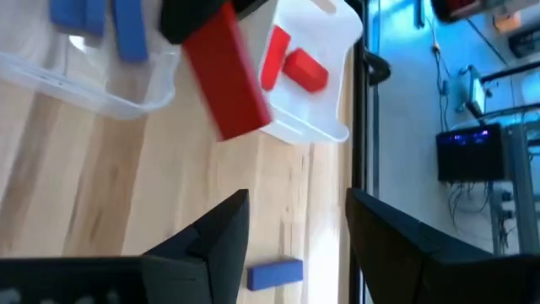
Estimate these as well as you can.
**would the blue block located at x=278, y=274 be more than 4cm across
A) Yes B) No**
B

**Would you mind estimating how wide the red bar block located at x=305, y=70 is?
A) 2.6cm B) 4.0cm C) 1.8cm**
B

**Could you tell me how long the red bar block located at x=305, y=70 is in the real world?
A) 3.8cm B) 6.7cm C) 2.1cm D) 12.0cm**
B

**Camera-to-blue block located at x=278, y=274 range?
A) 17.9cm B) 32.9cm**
B

